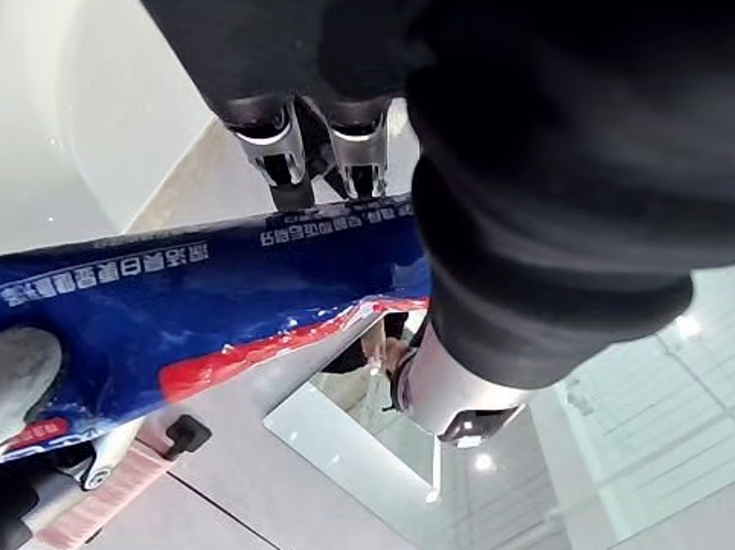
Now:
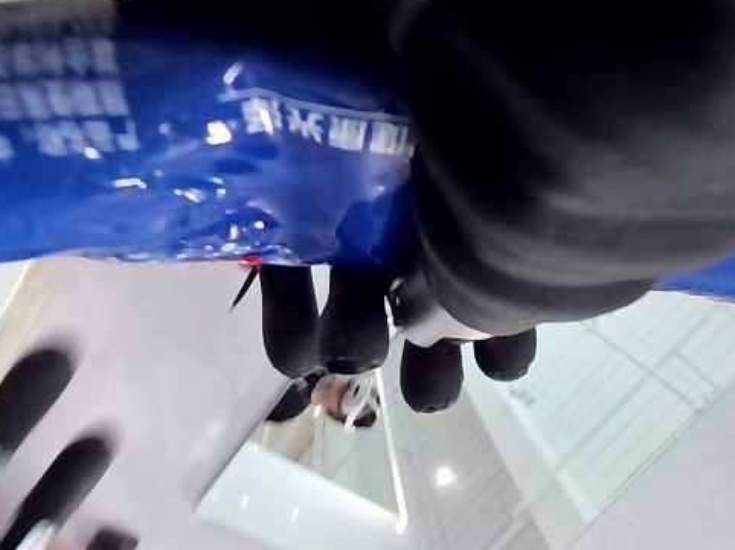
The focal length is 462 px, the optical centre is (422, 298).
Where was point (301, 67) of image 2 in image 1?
moved
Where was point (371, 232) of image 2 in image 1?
moved
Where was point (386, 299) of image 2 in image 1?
moved
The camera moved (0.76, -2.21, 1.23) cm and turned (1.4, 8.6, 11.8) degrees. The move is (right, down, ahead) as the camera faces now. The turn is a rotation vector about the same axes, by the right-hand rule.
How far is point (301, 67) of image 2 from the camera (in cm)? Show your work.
In image 1: it moved, so can't triangulate
Depth ≈ 7.2 cm
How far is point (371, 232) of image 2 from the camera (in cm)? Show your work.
In image 1: it moved, so can't triangulate
Depth ≈ 9.9 cm
